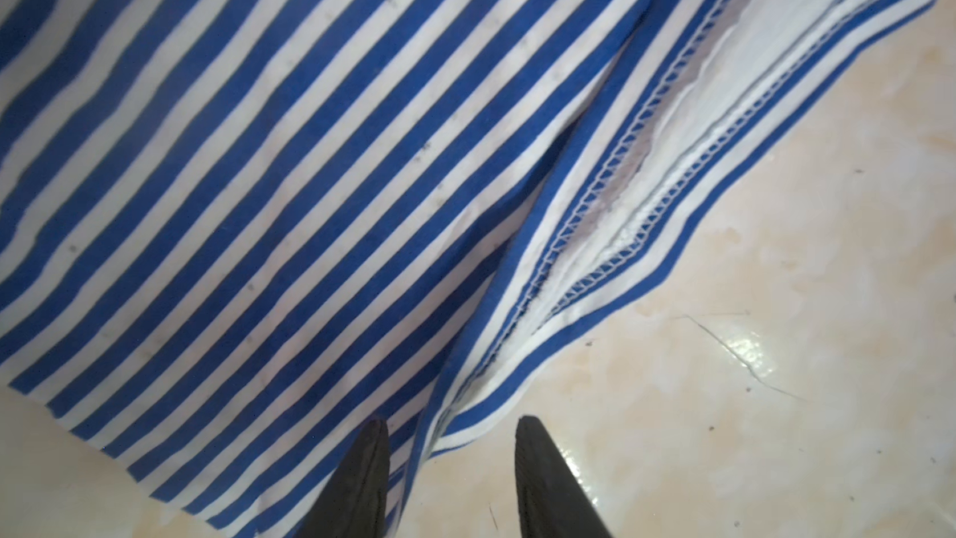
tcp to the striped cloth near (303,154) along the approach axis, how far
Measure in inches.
The striped cloth near (303,154) is 1.3 in ahead.

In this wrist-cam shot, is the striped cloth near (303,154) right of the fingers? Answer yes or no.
no

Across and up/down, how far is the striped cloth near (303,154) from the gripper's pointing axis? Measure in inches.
Move the gripper 1.3 in to the left and 2.4 in up.

